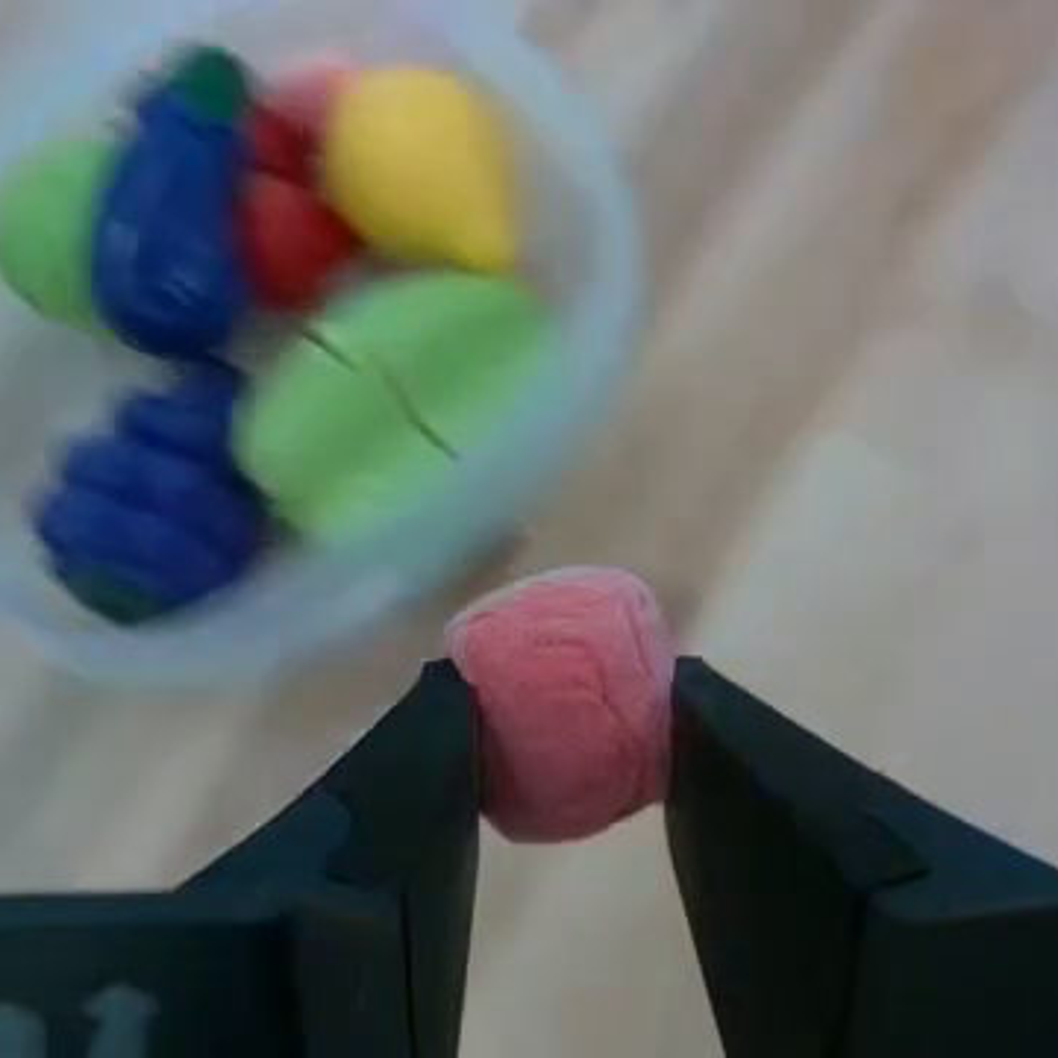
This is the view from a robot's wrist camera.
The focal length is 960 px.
Q1. which direction does the pink toy ball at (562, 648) need to be dragged to reach the red strawberry at (301, 245), right or left?
[A] left
[B] right
A1. [A] left

Q2. Which way does the pink toy ball need to move relative to the camera to reach the red strawberry at (301, 245), farther or closer?
[A] farther
[B] closer
A2. [A] farther

Q3. Is the width of the red strawberry at (301, 245) smaller than 40 millimeters?
[A] Yes
[B] No
A3. [A] Yes

